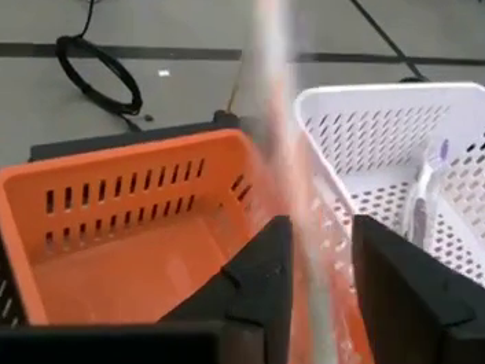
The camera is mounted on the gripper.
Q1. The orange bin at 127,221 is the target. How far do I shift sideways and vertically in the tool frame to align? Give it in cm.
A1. Left: 8.4 centimeters; down: 5.0 centimeters.

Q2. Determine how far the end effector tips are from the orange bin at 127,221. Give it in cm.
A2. 13.6 centimeters.

